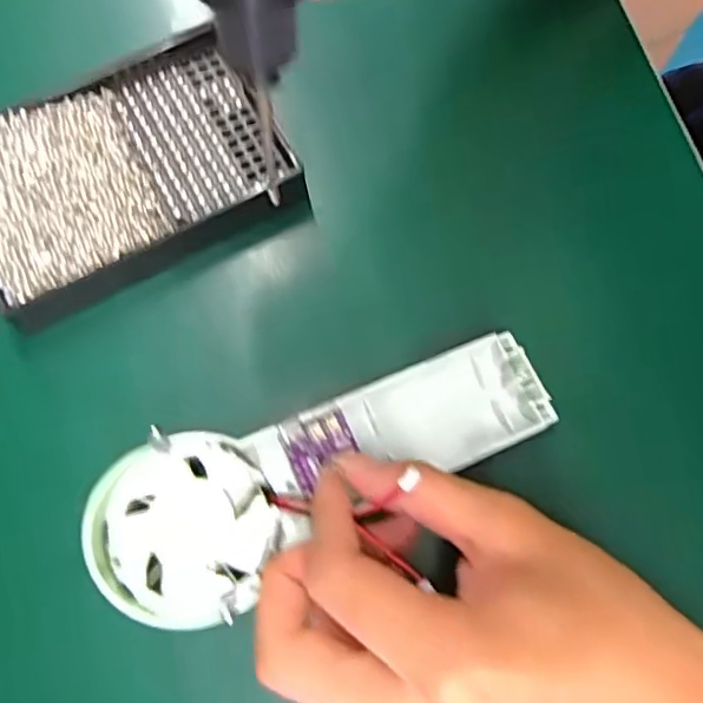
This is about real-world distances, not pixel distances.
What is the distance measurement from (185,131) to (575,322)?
0.213 m

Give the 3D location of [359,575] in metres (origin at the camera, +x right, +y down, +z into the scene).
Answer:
(0.002, 0.065, 0.198)

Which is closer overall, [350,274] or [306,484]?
[306,484]

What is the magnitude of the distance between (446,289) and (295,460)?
0.520 feet

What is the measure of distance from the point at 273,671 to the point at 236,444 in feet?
0.259

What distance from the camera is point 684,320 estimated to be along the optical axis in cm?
32.9

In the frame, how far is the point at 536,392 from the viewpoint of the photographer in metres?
0.273

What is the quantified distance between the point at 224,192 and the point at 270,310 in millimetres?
93

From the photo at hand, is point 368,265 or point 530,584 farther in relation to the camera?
point 368,265

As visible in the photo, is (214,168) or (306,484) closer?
(306,484)

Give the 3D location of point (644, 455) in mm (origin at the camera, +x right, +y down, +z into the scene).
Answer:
(137, 49, 315)

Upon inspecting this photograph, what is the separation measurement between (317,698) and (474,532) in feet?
0.221

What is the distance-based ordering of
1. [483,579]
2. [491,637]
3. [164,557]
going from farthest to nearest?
[164,557]
[483,579]
[491,637]

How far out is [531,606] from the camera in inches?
7.47

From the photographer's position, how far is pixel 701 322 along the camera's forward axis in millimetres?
326

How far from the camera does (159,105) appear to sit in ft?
1.007

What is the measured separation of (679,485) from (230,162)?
24.7 cm

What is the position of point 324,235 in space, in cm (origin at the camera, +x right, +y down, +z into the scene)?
(-1.5, -6.4, 37.0)

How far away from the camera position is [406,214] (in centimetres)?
36.8

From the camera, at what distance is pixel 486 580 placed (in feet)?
0.654

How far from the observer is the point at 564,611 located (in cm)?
19.1

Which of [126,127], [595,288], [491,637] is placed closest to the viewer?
[491,637]

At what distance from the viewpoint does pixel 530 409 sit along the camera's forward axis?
270mm
